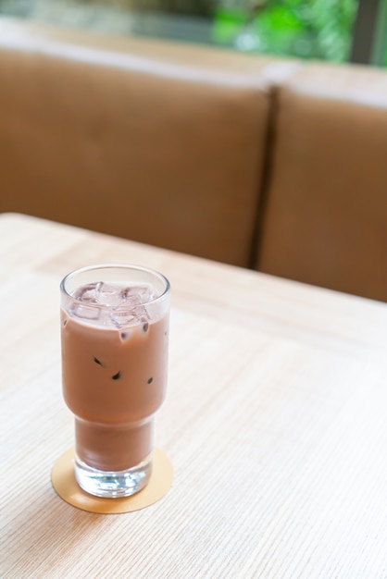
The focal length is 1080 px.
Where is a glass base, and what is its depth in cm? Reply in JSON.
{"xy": [113, 479], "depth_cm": 77.0}
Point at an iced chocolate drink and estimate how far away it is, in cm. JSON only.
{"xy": [115, 371], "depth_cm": 72.6}
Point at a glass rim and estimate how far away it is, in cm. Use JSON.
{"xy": [116, 266], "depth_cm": 79.0}
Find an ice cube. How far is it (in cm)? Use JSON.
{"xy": [127, 315], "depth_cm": 72.3}
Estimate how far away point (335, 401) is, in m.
0.89
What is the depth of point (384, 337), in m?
1.00
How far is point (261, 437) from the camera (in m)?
0.84
